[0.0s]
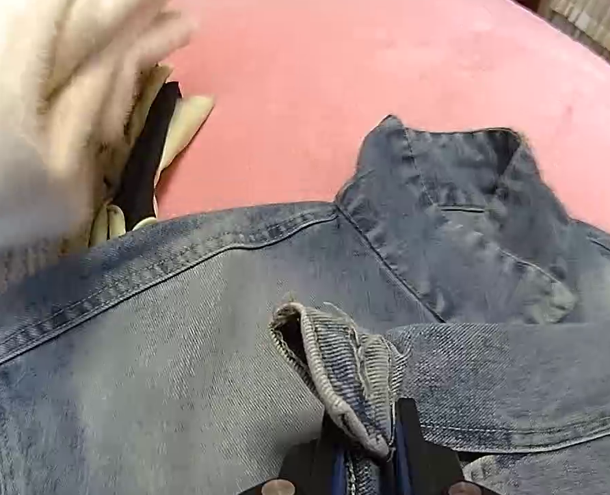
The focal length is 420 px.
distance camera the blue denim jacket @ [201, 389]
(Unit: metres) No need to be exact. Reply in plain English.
I'd say 0.16 metres.
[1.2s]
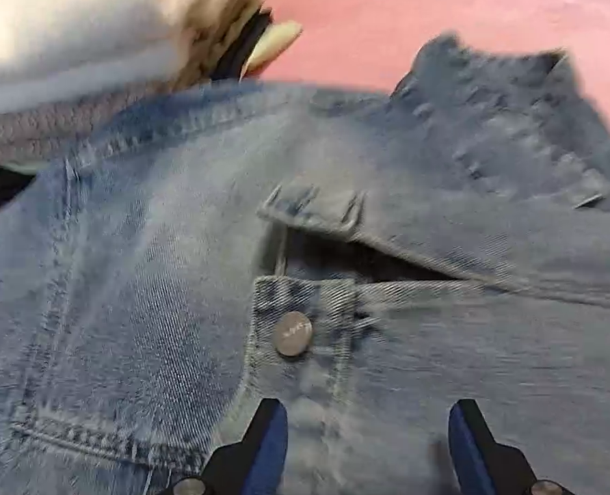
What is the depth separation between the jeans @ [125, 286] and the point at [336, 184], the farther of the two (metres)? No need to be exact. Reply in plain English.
0.03 metres more distance.
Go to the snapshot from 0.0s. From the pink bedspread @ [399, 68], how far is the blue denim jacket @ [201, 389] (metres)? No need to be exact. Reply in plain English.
Close to 0.41 metres.
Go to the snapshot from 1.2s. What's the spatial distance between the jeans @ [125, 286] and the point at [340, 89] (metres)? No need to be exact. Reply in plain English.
Estimated: 0.17 metres.
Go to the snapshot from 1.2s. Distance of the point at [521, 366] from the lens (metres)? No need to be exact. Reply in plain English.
0.13 metres from the camera.
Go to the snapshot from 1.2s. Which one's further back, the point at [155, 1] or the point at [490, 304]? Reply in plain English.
The point at [155, 1] is the farther one.
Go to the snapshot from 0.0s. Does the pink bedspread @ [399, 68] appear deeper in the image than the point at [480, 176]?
yes
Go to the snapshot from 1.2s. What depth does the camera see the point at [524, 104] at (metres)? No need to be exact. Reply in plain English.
Maybe 0.23 metres.
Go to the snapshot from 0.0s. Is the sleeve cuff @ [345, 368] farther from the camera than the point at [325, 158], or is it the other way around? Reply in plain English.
The point at [325, 158], I'd say.
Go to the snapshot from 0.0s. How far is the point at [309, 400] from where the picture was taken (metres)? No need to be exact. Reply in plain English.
I'd estimate 0.16 metres.
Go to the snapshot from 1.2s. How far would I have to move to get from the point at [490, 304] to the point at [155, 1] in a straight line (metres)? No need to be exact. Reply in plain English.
It's about 0.20 metres.
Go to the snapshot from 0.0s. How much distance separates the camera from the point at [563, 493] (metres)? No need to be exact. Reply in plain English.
It's roughly 0.13 metres from the lens.
